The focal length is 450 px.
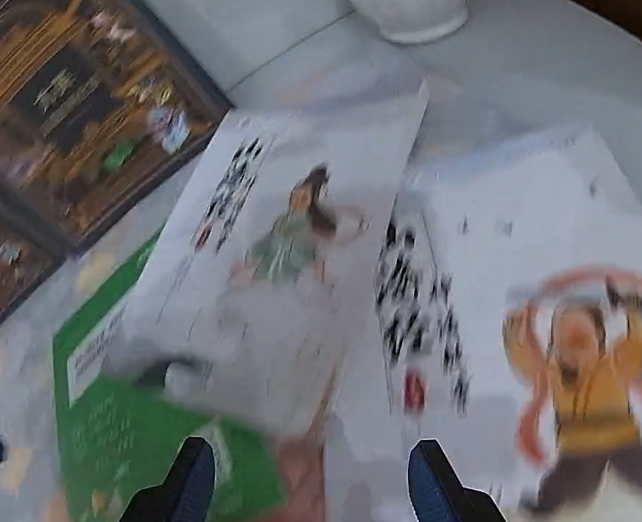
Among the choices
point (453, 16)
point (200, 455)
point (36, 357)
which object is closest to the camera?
point (200, 455)

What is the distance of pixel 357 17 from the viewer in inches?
15.04

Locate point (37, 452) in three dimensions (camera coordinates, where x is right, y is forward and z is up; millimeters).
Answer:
(-235, 295, -150)

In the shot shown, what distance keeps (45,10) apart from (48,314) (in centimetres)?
27.7

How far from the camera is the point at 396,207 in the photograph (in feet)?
0.83

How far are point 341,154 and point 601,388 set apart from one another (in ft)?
0.69

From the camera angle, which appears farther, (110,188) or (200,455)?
(110,188)

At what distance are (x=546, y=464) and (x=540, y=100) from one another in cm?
21.3

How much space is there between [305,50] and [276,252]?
222mm

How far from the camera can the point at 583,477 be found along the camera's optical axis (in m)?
0.15

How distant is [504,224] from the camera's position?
21.9cm

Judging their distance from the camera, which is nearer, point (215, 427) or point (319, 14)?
point (215, 427)

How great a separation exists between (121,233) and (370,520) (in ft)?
1.02

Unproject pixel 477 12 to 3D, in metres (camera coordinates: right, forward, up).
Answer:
(0.128, 0.320, 0.212)

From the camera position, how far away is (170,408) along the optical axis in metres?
0.25

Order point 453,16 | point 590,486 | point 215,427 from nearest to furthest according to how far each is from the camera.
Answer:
point 590,486, point 215,427, point 453,16

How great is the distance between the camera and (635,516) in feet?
0.42

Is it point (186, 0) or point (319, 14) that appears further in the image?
point (319, 14)

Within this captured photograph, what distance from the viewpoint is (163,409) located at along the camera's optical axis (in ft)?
0.83

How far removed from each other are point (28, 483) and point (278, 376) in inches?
10.03

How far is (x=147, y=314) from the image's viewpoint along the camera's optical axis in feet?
1.00

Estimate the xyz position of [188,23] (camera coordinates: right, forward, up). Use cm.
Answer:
(-11.1, 34.4, 21.1)

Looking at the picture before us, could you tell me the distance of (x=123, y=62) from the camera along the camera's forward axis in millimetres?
302
